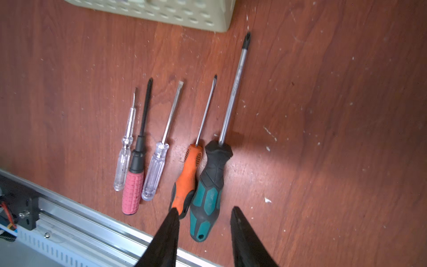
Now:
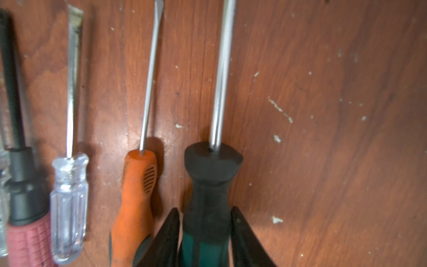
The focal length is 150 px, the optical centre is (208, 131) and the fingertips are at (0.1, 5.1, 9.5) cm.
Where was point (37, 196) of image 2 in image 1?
[142, 161]
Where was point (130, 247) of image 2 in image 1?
[184, 192]
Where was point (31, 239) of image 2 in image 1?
[136, 181]
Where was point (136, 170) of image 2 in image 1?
[193, 152]
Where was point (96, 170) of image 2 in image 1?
[170, 152]
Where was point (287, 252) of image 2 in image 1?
[274, 226]
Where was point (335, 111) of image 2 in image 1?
[301, 137]
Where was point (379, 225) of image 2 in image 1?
[338, 217]
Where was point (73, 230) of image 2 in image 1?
[155, 181]
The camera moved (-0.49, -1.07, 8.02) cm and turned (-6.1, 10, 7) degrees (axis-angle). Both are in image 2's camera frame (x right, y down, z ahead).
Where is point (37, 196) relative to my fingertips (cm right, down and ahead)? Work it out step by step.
Match in image 1: (142, 161)
Lens distortion: small
Without the rotation = (142, 161) rotated by (6.1, -10, -7) degrees = (113, 157)
Shift in x = 113 - 37 = 76 px
Pixels from centre = 113 - 208 = -95 px
Depth = (focal length * move right - pixels from centre * move ahead) / shift = (150 * (-0.49) - (-95) * 8.02) / 76 = (-73.5 - (-761.9)) / 76 = 688.4 / 76 = 9.1 cm
Right of the camera ≈ -10.4 cm
Down from the camera ≈ 3.7 cm
Offset = (right, down, depth) - fingertips = (-10.4, 3.7, 9.1) - (0.1, 5.1, 9.5) = (-10.5, -1.4, -0.4) cm
Would closing now pinch that exact spot? no
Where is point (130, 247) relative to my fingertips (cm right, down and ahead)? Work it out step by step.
Match in image 1: (184, 192)
Lens distortion: small
Without the rotation = (184, 192) rotated by (6.1, -10, -7) degrees = (164, 180)
Shift in y = 180 - 247 = -67 px
Pixels from centre = 180 - 131 = 49 px
Depth = (focal length * move down - pixels from centre * move ahead) / shift = (150 * (-1.07) - 49 * 8.02) / (-67) = (-160.5 - 392.98) / (-67) = -553.48 / (-67) = 8.3 cm
Right of the camera ≈ -4.3 cm
Down from the camera ≈ 6.0 cm
Offset = (right, down, depth) - fingertips = (-4.3, 6.0, 8.3) - (0.1, 5.1, 9.5) = (-4.4, 0.9, -1.2) cm
Would closing now pinch that exact spot? maybe
